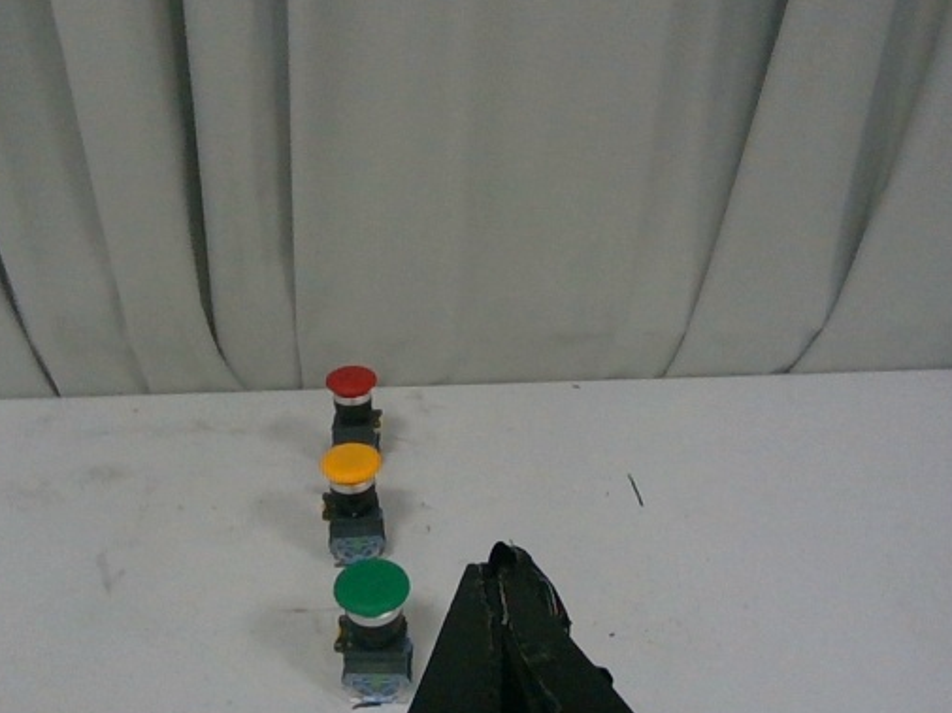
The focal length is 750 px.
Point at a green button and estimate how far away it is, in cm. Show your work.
Pixel: (374, 585)
Endpoints: (334, 588), (408, 588)
Size in the image = 408 - 334 = 74 px
True size: about 3.6 cm
Depth = focal length * true size / size in the image = 750 * 3.6 / 74 = 36.5 cm
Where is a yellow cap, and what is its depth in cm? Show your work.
Pixel: (349, 463)
Endpoints: (321, 464), (379, 464)
Size in the image = 379 - 321 = 58 px
True size: about 3.6 cm
Depth = focal length * true size / size in the image = 750 * 3.6 / 58 = 46.6 cm
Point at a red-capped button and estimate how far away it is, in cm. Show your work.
Pixel: (353, 381)
Endpoints: (327, 381), (376, 381)
Size in the image = 376 - 327 = 49 px
True size: about 3.6 cm
Depth = focal length * true size / size in the image = 750 * 3.6 / 49 = 55.1 cm
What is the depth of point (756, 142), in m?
0.539
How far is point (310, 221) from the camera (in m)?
0.573
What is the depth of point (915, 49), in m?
0.512
